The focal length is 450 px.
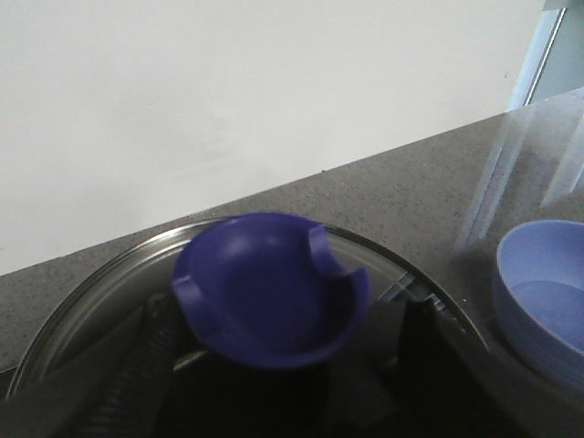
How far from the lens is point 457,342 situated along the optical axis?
9.0cm

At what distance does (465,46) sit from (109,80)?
0.429 meters

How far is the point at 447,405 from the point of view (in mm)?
88

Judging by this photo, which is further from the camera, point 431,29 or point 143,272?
point 431,29

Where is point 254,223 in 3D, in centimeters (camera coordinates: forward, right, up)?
(15.9, -1.4, -0.8)

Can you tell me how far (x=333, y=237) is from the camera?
0.227 m

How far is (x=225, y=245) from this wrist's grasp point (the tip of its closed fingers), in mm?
45

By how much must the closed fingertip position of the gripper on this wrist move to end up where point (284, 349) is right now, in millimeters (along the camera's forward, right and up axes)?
(16, -2, -11)

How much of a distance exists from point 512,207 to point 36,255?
1.601ft

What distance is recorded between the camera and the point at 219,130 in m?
0.423

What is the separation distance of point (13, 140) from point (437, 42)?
1.457ft

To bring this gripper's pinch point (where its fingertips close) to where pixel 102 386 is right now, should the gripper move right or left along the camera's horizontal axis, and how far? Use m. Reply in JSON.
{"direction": "left", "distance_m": 0.030}

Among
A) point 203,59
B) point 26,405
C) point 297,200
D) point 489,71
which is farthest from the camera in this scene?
point 489,71

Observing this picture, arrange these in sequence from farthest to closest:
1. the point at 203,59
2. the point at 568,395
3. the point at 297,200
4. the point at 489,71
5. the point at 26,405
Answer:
the point at 489,71 → the point at 297,200 → the point at 203,59 → the point at 568,395 → the point at 26,405

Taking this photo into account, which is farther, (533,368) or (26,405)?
(533,368)

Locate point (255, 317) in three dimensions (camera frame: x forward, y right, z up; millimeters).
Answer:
(140, -11, -36)

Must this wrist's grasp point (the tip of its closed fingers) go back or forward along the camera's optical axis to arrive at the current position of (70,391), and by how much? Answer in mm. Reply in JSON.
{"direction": "back", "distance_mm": 47}

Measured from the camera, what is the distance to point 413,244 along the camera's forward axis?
456 mm

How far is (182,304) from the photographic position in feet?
0.423

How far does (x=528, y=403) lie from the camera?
7.0 cm

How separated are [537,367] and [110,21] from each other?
38.5cm

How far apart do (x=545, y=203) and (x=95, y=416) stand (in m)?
0.563

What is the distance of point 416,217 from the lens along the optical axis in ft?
1.604

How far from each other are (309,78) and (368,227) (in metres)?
0.164

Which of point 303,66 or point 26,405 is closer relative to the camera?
point 26,405

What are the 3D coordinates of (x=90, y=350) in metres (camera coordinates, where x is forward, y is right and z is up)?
(0.083, -0.037, -0.027)

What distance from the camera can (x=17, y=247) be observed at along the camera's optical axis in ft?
1.226
